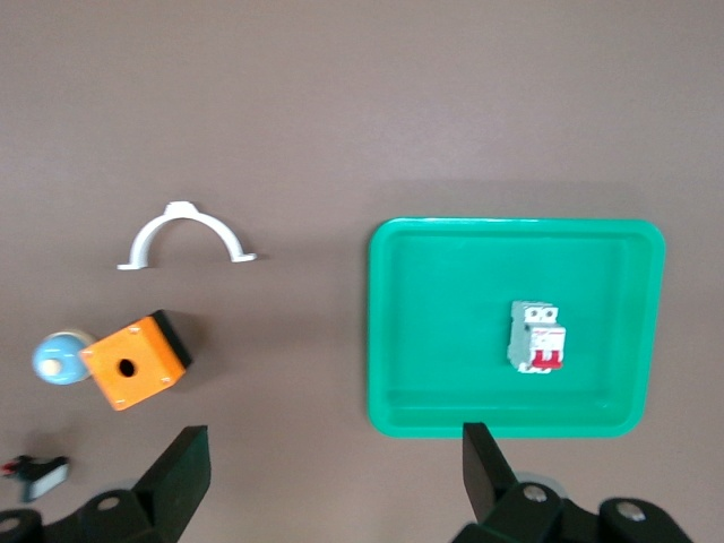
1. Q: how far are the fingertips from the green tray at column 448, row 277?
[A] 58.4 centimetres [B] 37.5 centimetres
B
